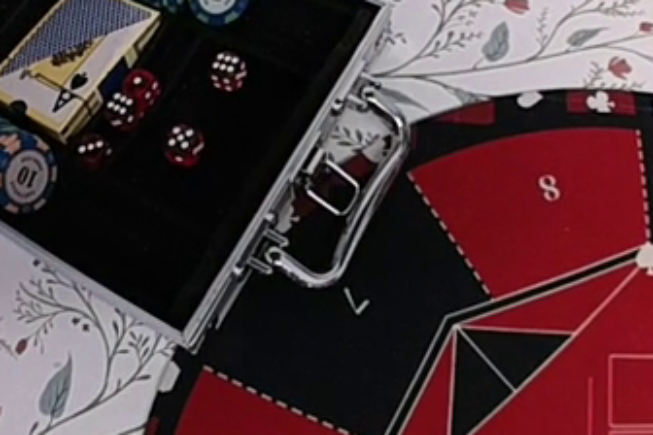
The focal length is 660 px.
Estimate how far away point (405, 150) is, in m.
0.33
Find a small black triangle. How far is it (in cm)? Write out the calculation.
Location: (515, 354)
Endpoints: (513, 383), (516, 332)
Size in the image = √((516 - 513)² + (383 - 332)²) = 51 px
Real size ≈ 2.4 cm
Depth = focal length × real size / size in the image = 660 × 2.4 / 51 = 31.1 cm
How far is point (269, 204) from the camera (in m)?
0.29
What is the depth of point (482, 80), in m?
0.36
